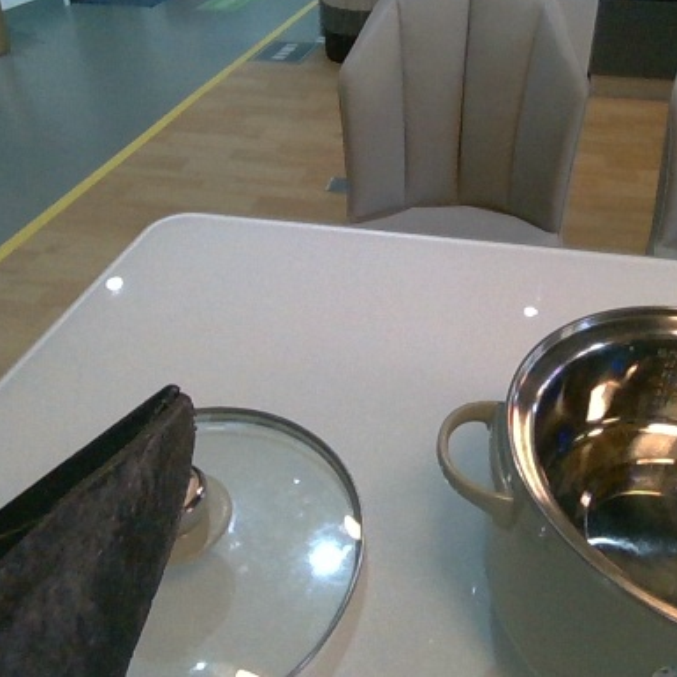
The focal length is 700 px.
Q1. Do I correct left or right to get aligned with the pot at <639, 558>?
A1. Right.

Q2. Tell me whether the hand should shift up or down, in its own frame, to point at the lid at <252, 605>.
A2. Down.

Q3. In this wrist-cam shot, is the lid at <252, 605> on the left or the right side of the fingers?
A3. Left.

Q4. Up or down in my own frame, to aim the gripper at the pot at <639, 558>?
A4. Down.

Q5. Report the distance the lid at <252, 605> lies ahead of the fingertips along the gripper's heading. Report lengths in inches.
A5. 7.5 in.

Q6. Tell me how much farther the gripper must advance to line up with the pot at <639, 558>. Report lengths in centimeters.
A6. 20.6 cm.

